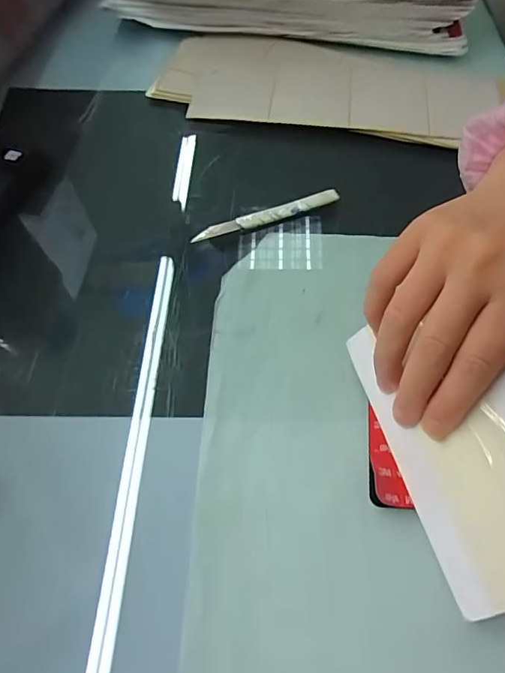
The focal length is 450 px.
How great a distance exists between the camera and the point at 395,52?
42.0cm

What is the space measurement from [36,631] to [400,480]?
259 mm

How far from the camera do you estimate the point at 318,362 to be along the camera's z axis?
0.27m

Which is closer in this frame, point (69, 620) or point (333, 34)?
point (69, 620)

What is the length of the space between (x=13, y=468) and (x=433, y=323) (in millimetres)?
328

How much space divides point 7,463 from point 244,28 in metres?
0.43

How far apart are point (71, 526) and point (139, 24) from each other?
443 mm

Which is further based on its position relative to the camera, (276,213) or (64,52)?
(64,52)

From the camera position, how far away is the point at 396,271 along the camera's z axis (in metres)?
0.21

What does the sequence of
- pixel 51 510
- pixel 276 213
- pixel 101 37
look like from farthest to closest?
pixel 101 37 → pixel 51 510 → pixel 276 213

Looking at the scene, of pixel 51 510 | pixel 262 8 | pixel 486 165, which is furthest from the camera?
pixel 262 8

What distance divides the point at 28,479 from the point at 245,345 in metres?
0.21

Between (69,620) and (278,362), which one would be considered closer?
(278,362)

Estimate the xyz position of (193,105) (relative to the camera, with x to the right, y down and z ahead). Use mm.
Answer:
(-43, -195, 391)

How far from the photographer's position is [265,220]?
0.32m

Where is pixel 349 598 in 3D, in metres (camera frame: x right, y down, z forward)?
(0.050, 0.127, 0.215)

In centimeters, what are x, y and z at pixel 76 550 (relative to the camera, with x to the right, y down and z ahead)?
(-12.2, 15.7, 36.0)

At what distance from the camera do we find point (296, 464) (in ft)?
0.79

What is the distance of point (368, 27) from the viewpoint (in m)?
0.42

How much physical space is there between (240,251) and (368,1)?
288 mm

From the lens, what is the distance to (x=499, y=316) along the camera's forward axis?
17.8 centimetres

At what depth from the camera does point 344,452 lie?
0.24m

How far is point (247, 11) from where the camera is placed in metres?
0.42
